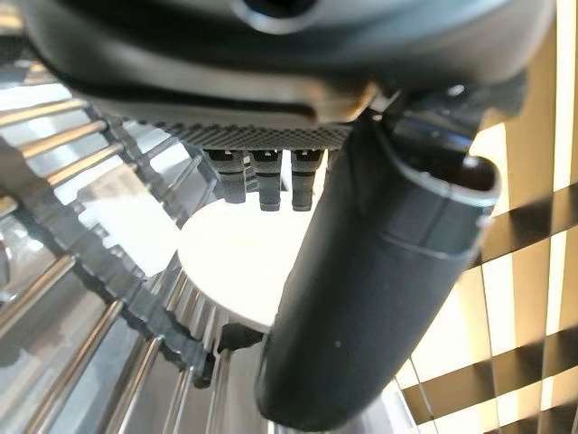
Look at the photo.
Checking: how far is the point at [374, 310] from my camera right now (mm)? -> ~56 millimeters
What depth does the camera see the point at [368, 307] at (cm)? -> ~5.6 centimeters
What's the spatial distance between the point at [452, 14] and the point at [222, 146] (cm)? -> ~6.1 centimeters
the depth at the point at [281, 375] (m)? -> ~0.069 meters
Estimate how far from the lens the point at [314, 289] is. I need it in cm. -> ~6.1 centimeters
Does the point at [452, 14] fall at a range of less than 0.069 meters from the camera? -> yes
